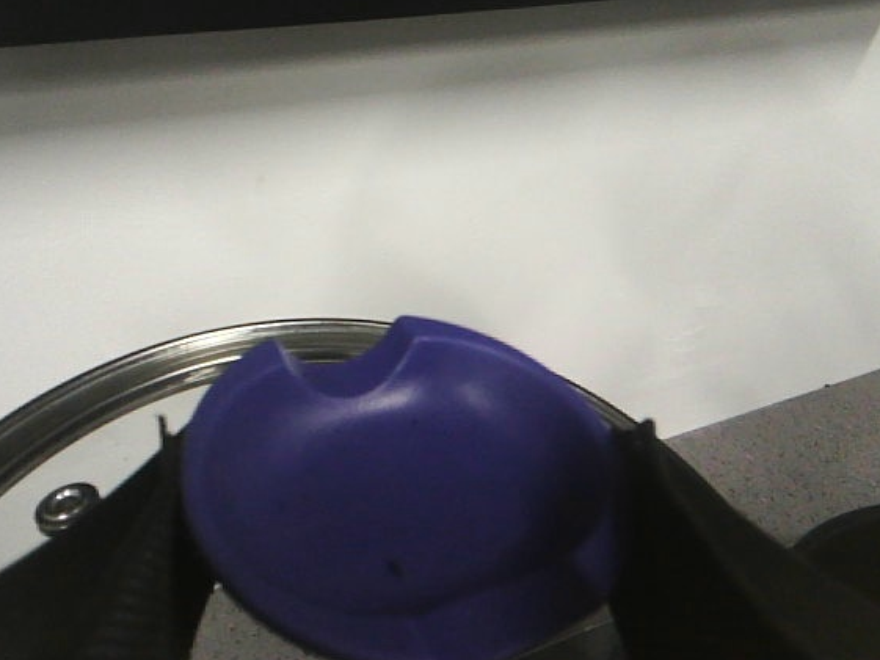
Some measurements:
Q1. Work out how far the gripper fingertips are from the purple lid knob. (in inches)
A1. 0.6 inches.

